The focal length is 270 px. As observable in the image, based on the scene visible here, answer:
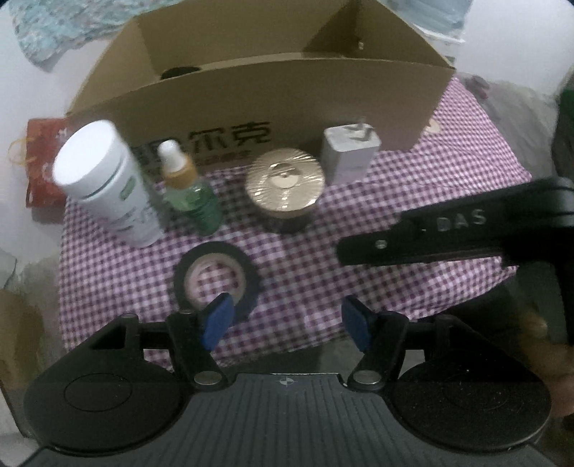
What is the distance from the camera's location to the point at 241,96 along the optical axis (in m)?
0.16

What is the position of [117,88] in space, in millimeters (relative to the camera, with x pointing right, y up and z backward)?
(-169, 147, -196)

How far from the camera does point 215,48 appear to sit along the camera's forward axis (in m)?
0.29

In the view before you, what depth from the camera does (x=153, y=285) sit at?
19.4cm

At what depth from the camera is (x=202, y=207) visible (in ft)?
0.57

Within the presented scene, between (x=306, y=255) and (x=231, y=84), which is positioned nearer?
(x=231, y=84)

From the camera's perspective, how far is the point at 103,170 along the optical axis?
0.12 metres

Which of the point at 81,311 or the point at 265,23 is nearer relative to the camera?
the point at 81,311

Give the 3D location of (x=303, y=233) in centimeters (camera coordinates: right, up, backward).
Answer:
(1.2, 0.4, -21.5)

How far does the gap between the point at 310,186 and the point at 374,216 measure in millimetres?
72

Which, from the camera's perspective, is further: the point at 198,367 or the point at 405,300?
the point at 405,300

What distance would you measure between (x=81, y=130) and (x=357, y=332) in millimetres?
199

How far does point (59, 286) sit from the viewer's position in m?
0.19

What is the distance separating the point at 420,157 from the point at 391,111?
0.08 meters

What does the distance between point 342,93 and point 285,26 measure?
208 millimetres

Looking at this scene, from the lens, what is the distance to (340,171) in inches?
8.48

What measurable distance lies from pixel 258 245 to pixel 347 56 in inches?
12.04

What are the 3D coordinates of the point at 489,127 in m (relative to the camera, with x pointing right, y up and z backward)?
(0.290, 0.159, -0.285)

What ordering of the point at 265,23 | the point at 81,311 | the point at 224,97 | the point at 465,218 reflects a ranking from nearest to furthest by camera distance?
the point at 465,218
the point at 224,97
the point at 81,311
the point at 265,23

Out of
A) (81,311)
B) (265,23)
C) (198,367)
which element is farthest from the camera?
(265,23)

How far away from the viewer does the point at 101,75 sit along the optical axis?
16.3 centimetres

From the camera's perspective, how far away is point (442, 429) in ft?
0.13

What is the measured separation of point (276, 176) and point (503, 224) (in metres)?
0.14
